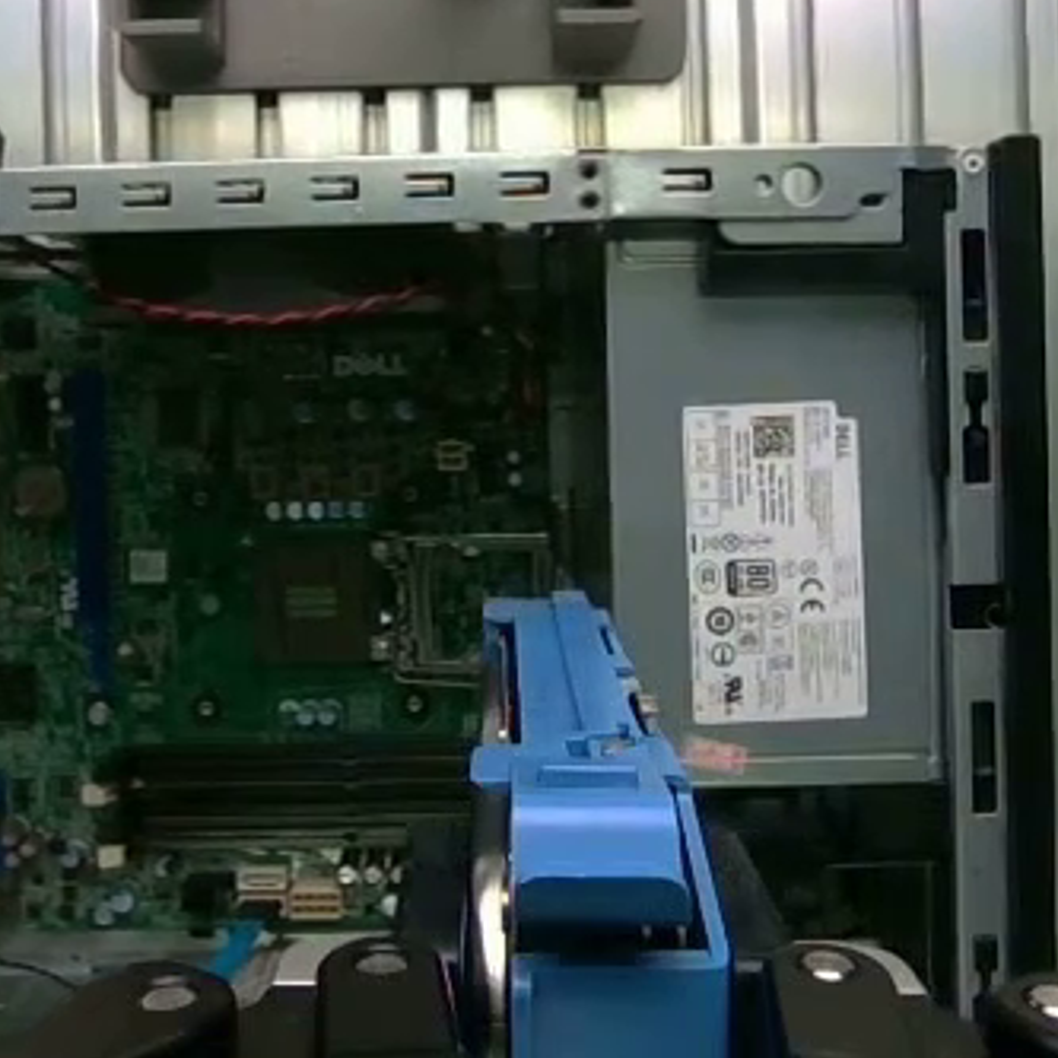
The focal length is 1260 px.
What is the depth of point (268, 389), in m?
0.45
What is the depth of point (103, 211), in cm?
29.3
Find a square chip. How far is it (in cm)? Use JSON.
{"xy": [316, 621], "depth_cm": 44.8}
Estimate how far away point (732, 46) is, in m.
0.47
